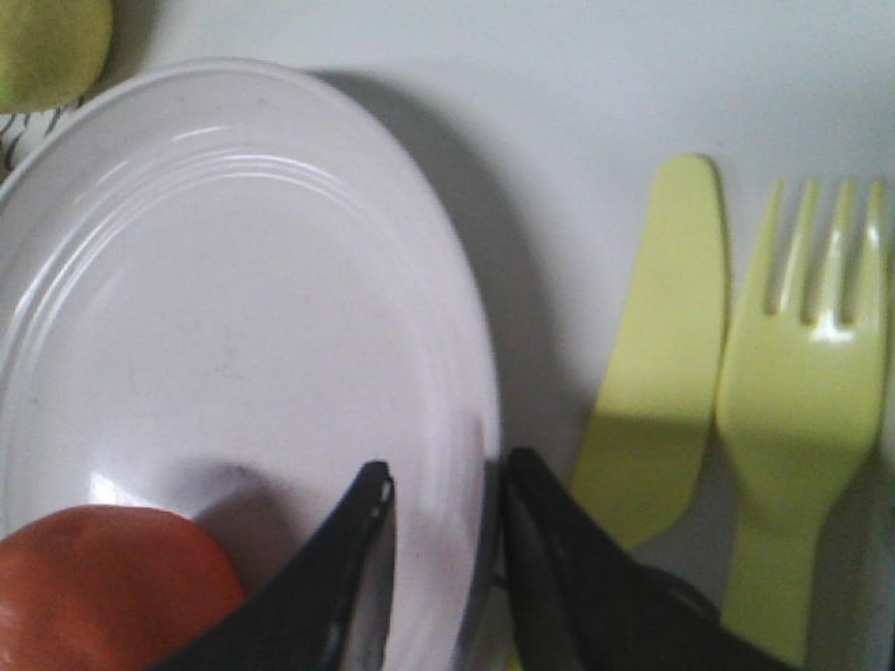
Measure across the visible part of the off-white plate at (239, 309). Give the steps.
True size ~ 12.8 cm
Opposite edges: (250, 62), (250, 585)
Size in the image = 585 - 62 = 523 px
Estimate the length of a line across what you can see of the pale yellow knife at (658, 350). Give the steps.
True size ~ 2.0 cm
Opposite edges: (617, 339), (719, 367)
Size in the image = sqrt((719 - 617)**2 + (367 - 339)**2) = 106 px
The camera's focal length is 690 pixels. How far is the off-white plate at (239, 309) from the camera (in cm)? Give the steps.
Distance from the camera = focal length * true size / size in the image = 690 * 12.8 / 523 = 16.9 cm
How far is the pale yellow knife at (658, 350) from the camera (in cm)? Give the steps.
Distance from the camera = focal length * true size / size in the image = 690 * 2.0 / 106 = 13.0 cm
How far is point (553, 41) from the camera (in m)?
0.166
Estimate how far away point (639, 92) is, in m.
0.153
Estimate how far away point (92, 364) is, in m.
0.210
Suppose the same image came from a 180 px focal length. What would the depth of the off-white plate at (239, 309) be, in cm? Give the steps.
Distance from the camera = focal length * true size / size in the image = 180 * 12.8 / 523 = 4.4 cm
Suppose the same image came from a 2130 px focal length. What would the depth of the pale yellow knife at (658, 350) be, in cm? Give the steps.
Distance from the camera = focal length * true size / size in the image = 2130 * 2.0 / 106 = 40.2 cm
